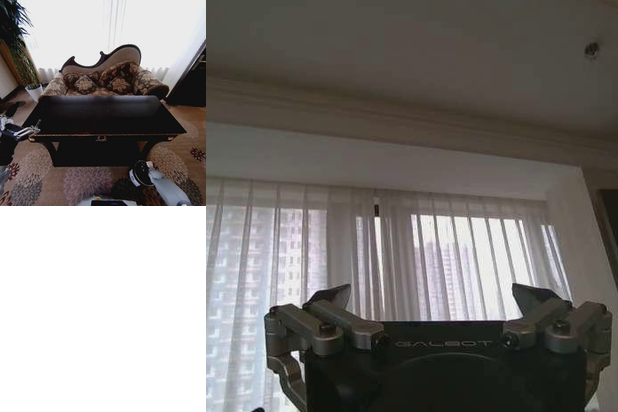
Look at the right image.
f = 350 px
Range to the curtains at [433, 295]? From the lens, the curtains at [433, 295] is about 9.0 feet away.
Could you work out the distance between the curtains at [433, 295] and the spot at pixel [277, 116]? The spot at pixel [277, 116] lies at a distance from the curtains at [433, 295] of about 5.6 feet.
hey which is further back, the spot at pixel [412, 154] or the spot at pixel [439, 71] Of the spot at pixel [412, 154] and the spot at pixel [439, 71], the one with the larger depth is the spot at pixel [412, 154].
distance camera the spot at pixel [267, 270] From the viewpoint of this photo, the spot at pixel [267, 270] is 7.8 feet away.
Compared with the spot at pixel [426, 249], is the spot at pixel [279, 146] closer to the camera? yep
